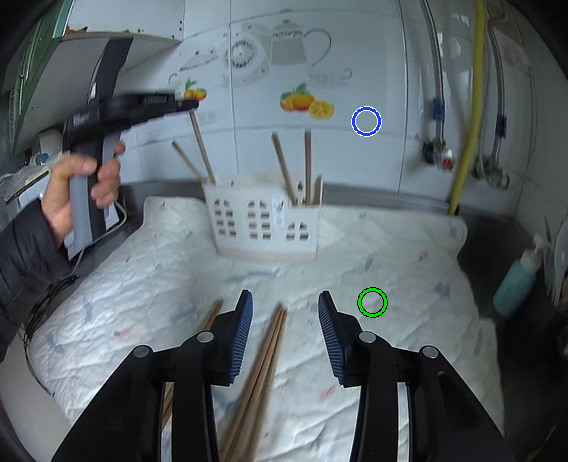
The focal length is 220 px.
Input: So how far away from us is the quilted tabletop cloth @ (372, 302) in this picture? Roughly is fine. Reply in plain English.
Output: Maybe 0.30 m.
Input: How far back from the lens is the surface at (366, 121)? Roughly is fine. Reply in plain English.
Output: 0.32 m from the camera.
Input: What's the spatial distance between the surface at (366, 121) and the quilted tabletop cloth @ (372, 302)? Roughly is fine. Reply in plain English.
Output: Looks like 0.30 m.
